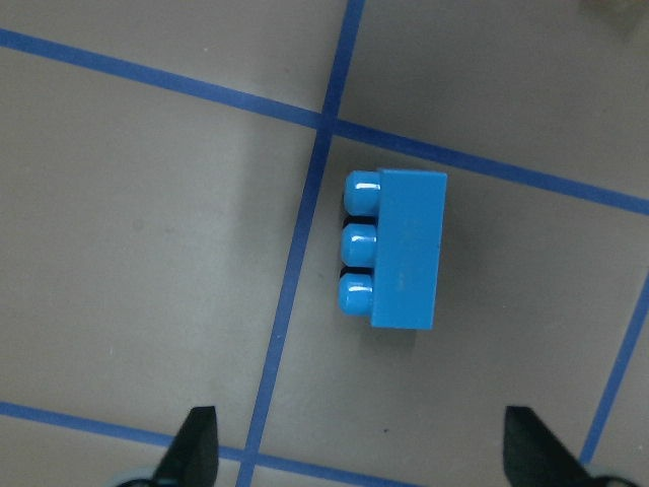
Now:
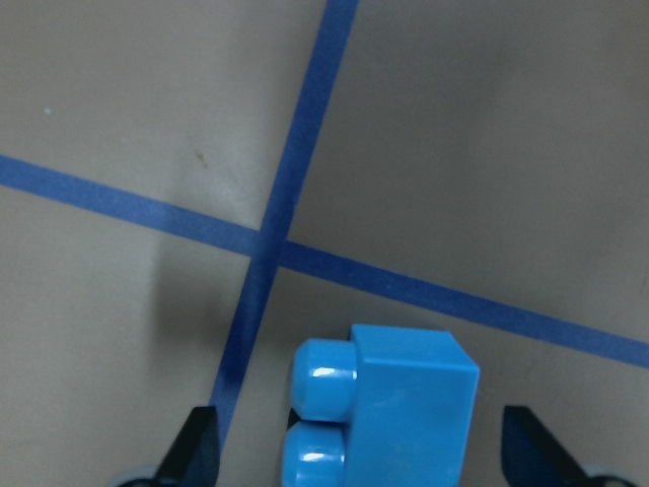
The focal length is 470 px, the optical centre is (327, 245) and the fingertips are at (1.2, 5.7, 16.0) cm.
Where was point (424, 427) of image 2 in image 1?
[418, 212]
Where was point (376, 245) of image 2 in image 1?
[389, 119]
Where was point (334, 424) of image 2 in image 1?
[369, 219]
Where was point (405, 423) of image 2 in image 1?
[407, 210]
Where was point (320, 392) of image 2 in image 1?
[360, 197]
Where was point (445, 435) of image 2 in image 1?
[430, 216]
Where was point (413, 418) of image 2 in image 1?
[411, 207]
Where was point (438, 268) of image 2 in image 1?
[426, 132]
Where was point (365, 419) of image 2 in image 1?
[385, 209]
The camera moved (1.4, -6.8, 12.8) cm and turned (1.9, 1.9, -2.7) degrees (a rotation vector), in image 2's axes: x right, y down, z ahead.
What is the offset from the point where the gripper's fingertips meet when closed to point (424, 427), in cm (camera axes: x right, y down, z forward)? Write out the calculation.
Match in image 1: (418, 212)
Lens distortion: small
Without the rotation = (418, 212) rotated by (-1.9, -1.9, 2.7) degrees = (403, 232)
Disparity in y = 232 - 427 = -195 px
Pixels from centre = 232 - 245 = -13 px
Depth = (focal length × move down - pixels from centre × move ahead) / disparity = (470 × (-6.8) - (-13) × 12.8) / (-195) = (-3196 - (-166.4)) / (-195) = -3029.6 / (-195) = 15.5 cm
Right of the camera = (x - centre x) × depth / focal length = (424 - 327) × 15.5 / 470 = 3.2 cm
Down from the camera = (y - centre y) × depth / focal length = (427 - 245) × 15.5 / 470 = 6.0 cm
Offset = (right, down, depth) - fingertips = (3.2, 6.0, 15.5) - (1.2, 5.7, 16.0) = (2.0, 0.3, -0.5) cm
Would closing now pinch that exact spot? yes
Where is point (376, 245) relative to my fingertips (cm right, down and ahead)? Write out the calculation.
Match in image 1: (389, 119)
Lens distortion: small
Without the rotation = (389, 119) rotated by (-1.9, -1.9, 2.7) degrees = (378, 139)
Disparity in y = 139 - 245 = -106 px
Pixels from centre = 139 - 245 = -106 px
Depth = (focal length × move down - pixels from centre × move ahead) / disparity = (470 × (-6.8) - (-106) × 12.8) / (-106) = (-3196 - (-1356.8)) / (-106) = -1839.2 / (-106) = 17.4 cm
Right of the camera = (x - centre x) × depth / focal length = (376 - 327) × 17.4 / 470 = 1.8 cm
Down from the camera = (y - centre y) × depth / focal length = (245 - 245) × 17.4 / 470 = 0.0 cm
Offset = (right, down, depth) - fingertips = (1.8, 0.0, 17.4) - (1.2, 5.7, 16.0) = (0.6, -5.7, 1.4) cm
Would closing now pinch that exact spot? no
